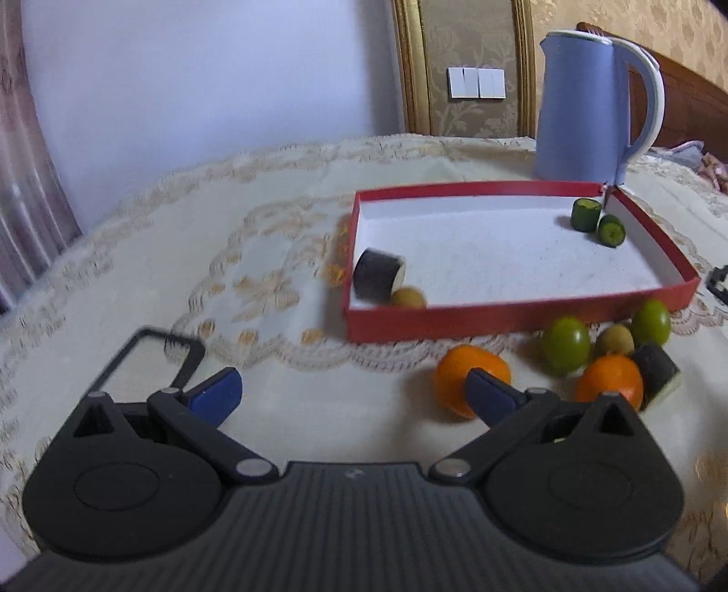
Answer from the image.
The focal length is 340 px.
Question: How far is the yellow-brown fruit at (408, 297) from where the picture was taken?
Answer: Approximately 22.7 cm

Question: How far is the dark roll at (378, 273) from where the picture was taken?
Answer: Approximately 24.3 cm

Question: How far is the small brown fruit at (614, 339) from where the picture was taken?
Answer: Approximately 16.9 cm

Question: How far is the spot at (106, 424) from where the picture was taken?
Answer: Approximately 7.0 cm

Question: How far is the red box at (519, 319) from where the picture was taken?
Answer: Approximately 20.5 cm

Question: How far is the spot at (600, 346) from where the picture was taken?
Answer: Approximately 17.7 cm

